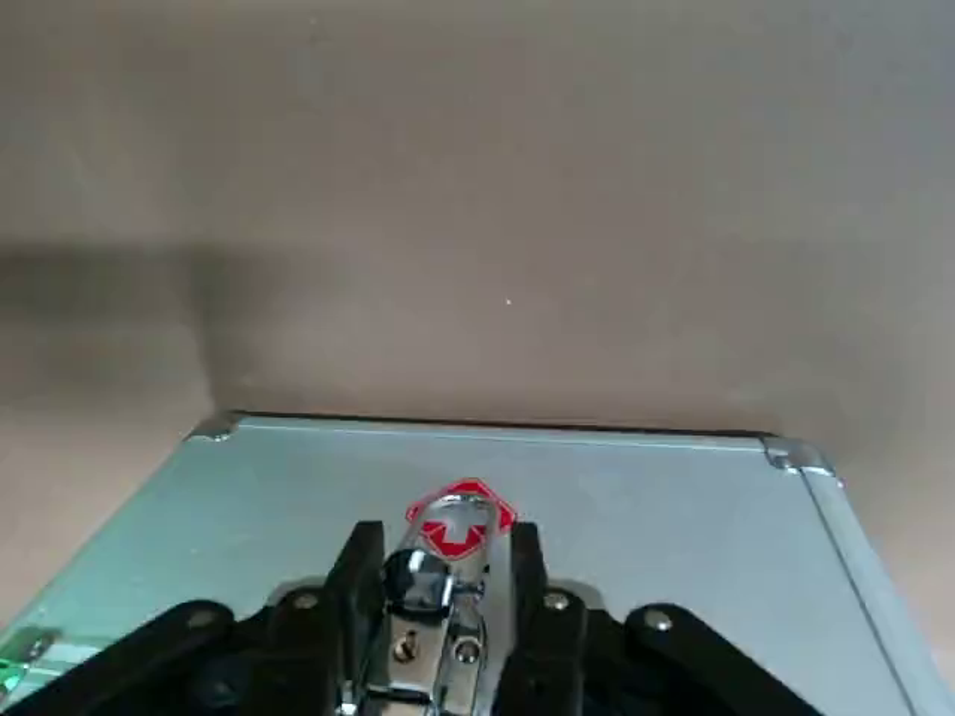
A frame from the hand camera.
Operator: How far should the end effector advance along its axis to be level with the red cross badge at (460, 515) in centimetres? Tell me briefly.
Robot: That'd be 1.2 cm.
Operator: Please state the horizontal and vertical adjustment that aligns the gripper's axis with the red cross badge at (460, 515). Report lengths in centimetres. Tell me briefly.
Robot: 0.2 cm to the right and 0.6 cm up, roughly.
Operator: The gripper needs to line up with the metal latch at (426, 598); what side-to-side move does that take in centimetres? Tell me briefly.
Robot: About 0.4 cm to the left.
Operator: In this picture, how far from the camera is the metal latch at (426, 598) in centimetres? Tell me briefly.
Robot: I'd say 13.1 cm.
